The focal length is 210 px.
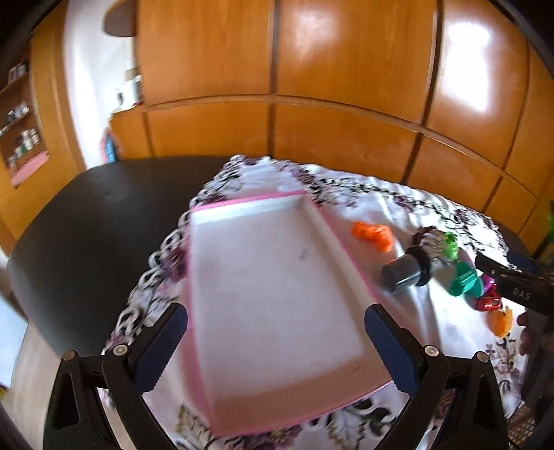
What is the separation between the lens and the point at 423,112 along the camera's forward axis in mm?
355

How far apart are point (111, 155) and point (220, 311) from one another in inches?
31.28

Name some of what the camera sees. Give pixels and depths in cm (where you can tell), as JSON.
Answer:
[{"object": "dark round table", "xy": [86, 221]}, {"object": "pink-rimmed white tray", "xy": [262, 221], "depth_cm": 32.7}]

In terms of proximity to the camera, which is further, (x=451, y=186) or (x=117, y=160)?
(x=117, y=160)

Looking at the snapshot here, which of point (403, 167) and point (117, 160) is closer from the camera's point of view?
point (403, 167)

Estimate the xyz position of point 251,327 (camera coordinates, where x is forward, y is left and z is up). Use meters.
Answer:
(0.213, 0.026, -0.090)

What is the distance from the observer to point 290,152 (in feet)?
1.683

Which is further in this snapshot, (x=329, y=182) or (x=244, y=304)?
(x=329, y=182)

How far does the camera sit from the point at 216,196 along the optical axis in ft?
1.215

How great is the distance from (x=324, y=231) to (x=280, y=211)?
85 millimetres

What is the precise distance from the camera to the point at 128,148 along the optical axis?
0.549 meters

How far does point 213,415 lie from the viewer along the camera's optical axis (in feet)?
0.474

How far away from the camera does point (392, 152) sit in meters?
0.457

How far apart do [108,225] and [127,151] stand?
41.4 cm

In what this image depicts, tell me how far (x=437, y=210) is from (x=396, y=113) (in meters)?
0.253

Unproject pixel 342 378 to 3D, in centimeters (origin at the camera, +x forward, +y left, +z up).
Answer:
(17.3, -6.6, -13.6)

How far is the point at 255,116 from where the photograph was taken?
0.453m

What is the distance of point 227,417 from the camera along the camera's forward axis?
143 millimetres
